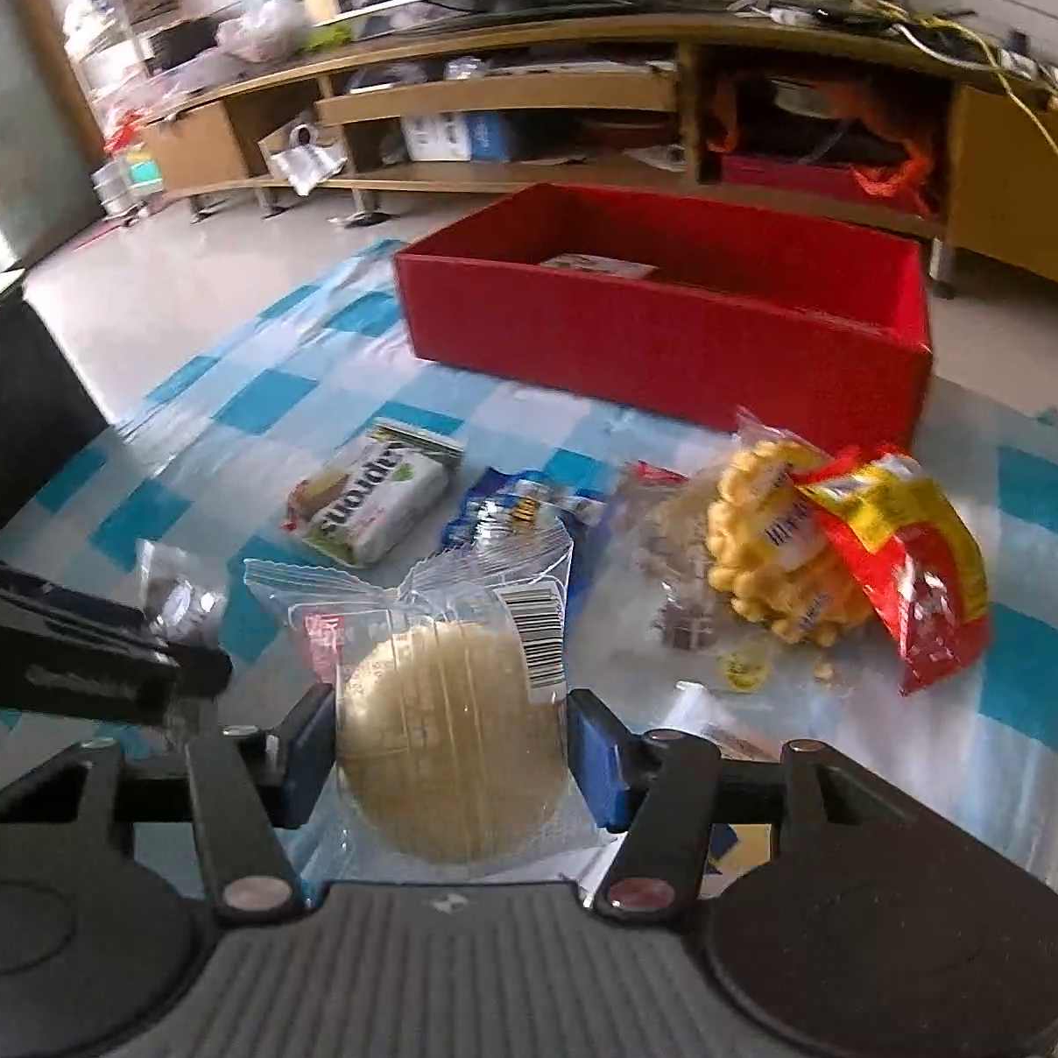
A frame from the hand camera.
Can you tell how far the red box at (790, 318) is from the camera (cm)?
The camera is 23.9 centimeters from the red box at (790, 318).
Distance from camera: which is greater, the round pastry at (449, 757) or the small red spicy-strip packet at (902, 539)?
The small red spicy-strip packet is further.
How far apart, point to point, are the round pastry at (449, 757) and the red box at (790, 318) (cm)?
I get 23.1 centimeters.
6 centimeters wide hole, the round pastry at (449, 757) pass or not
Yes.
